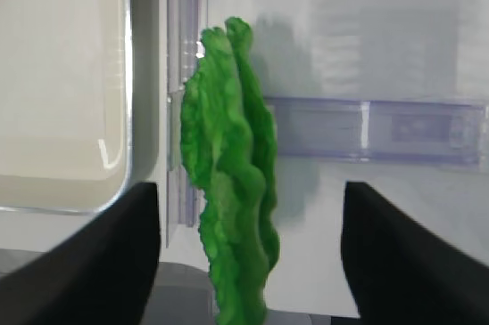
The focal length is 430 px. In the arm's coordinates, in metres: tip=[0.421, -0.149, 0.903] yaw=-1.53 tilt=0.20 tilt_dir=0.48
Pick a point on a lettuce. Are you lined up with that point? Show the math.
Lettuce: pixel (231, 215)
Where the gripper would land: (257, 172)
Offset right in the image ≈ -0.009 m
Offset up in the image ≈ -0.014 m
Image right, in the arm's axes = (cos(yaw), sin(yaw)) = (cos(-1.53), sin(-1.53)) = (0.041, -0.999)
Image up, in the arm's axes = (-sin(yaw), cos(yaw)) = (0.999, 0.041)
Move = offset right × image right + offset up × image up = -0.009 × (0.041, -0.999) + (-0.014) × (0.999, 0.041) = (-0.014, 0.008) m
New position = tip + move = (0.421, -0.149) + (-0.014, 0.008) = (0.407, -0.141) m
Distance to move = √((-0.014)² + 0.008²) = 0.016 m
Lined up (within 0.02 m)? 0.016 < 0.02, so yes
